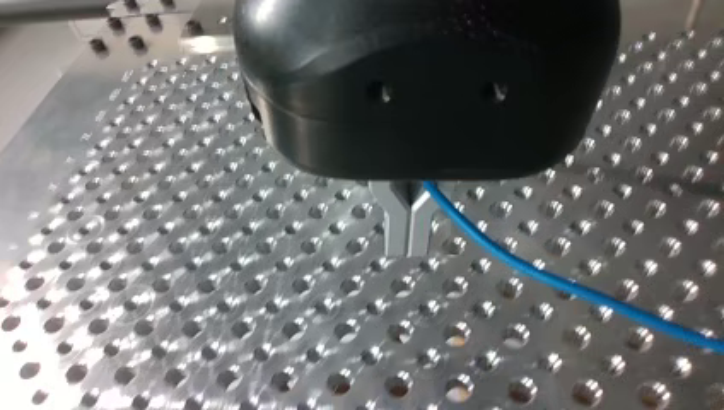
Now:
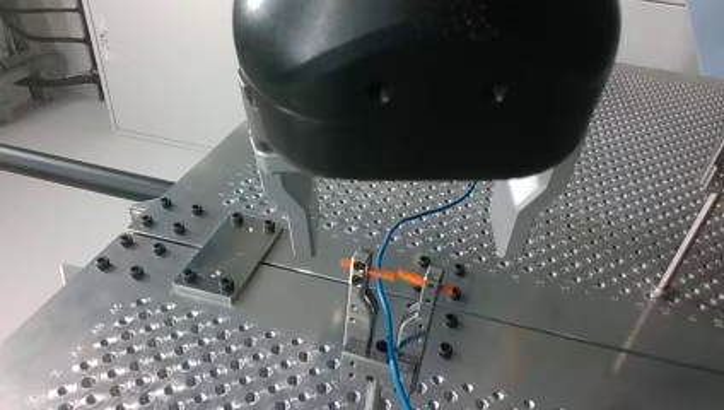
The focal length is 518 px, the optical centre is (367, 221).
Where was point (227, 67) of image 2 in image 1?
out of view
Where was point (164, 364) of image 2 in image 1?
[197, 104]
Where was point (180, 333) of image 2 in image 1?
[203, 79]
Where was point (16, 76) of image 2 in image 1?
out of view
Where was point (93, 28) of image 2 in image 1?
out of view
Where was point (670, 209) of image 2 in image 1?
out of view
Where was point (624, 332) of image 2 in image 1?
out of view
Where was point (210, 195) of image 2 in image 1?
out of view
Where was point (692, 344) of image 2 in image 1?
out of view
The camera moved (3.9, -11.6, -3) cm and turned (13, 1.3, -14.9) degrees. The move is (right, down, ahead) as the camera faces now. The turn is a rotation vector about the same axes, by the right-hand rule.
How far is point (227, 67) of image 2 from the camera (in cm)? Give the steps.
Same point in image 1: out of view, so can't triangulate
Estimated depth ≈ 165.7 cm
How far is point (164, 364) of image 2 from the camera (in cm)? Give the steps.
Same point in image 1: (197, 104)
Lens distortion: small
Corrected for the turn = (197, 104) rotated by (-13, -1.3, 14.9) degrees = (210, 182)
Shift in y = 182 - 364 = -182 px
Pixels from centre = 182 - 221 = -39 px
Depth = (focal length * move down - pixels from centre * move ahead) / shift = (518 * (-11.6) - (-39) * (-3)) / (-182) = (-6008.8 - 117) / (-182) = -6125.8 / (-182) = 33.7 cm
